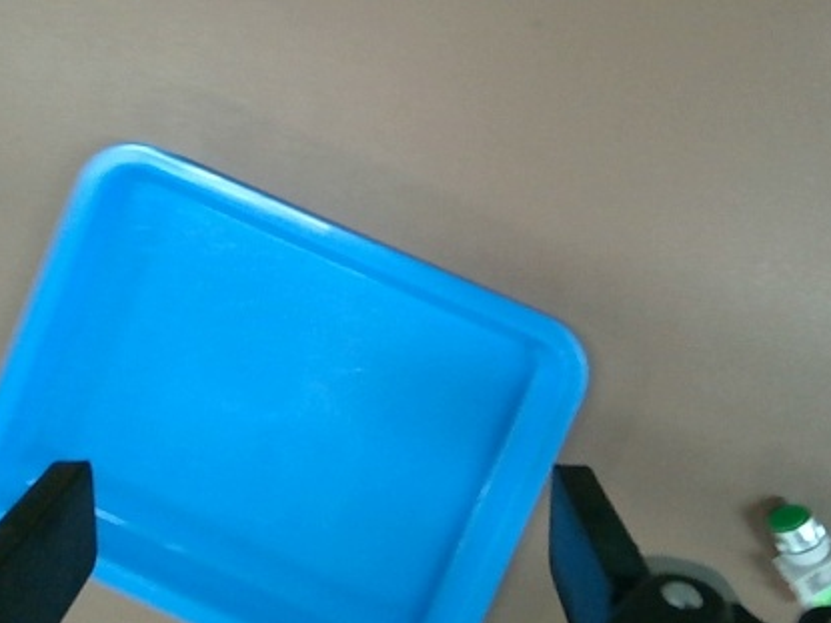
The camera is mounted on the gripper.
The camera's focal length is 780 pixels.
left or right for the shallow blue plastic tray @ (317, 421)
Answer: left
What forward advance puts the fingertips level with the shallow blue plastic tray @ (317, 421) (mm)? No need to be exact. Don't use digits.
Answer: three hundred twenty-eight millimetres
